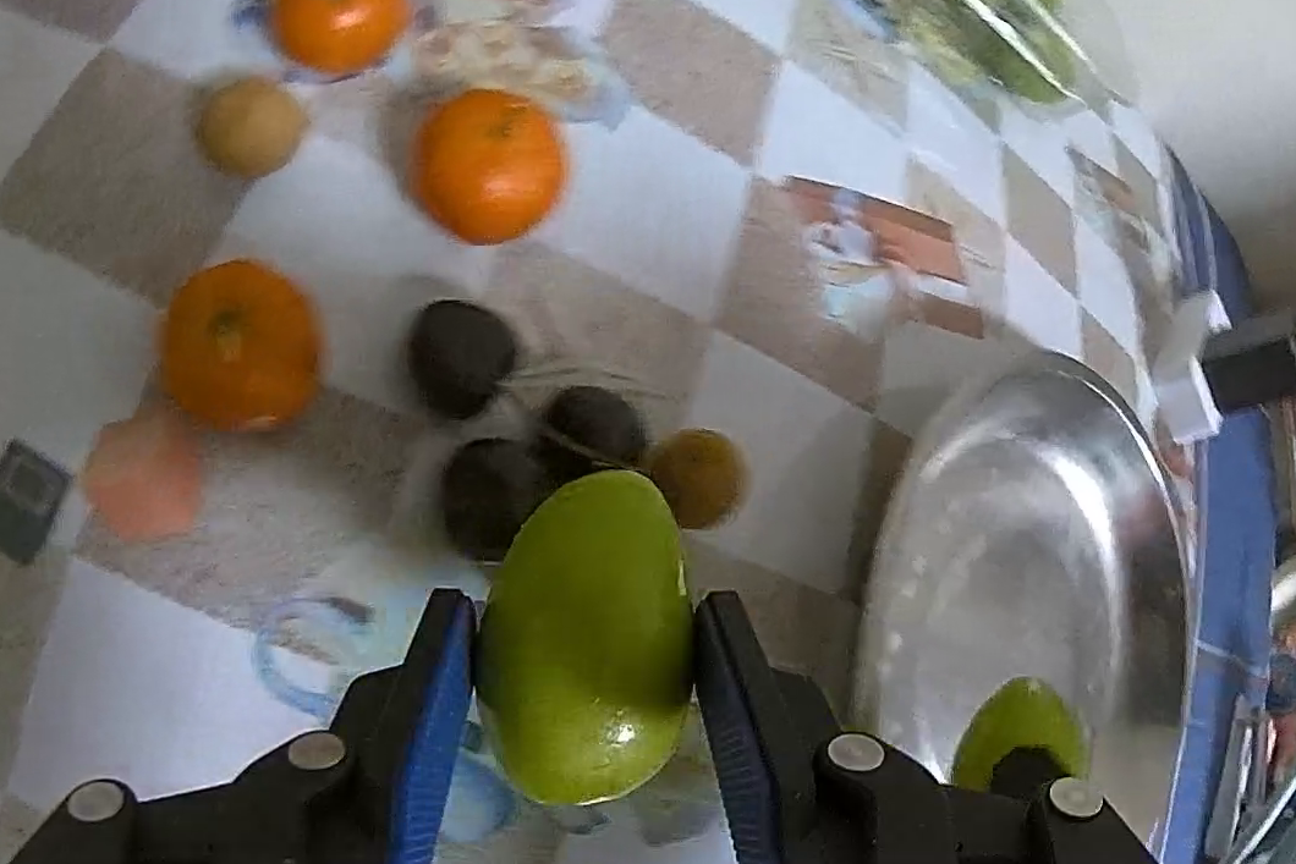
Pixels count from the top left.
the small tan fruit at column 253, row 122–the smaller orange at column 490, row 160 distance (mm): 59
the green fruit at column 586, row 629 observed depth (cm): 11
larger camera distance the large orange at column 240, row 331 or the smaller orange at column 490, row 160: smaller orange
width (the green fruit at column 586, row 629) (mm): 33
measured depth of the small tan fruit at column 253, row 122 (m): 0.16
